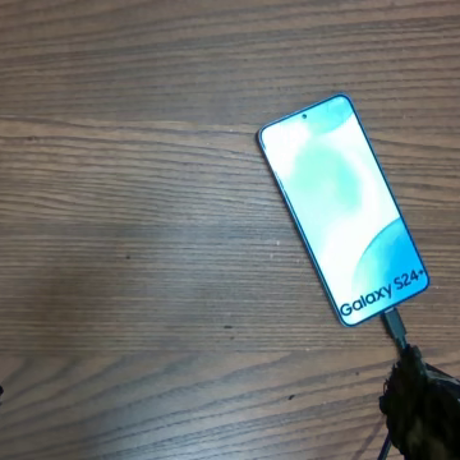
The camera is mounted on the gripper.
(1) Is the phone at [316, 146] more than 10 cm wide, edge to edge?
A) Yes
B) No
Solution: B
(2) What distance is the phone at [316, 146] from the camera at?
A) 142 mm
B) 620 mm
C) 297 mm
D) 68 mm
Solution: C
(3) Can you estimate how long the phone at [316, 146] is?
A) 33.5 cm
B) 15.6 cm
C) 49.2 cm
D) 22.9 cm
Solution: B
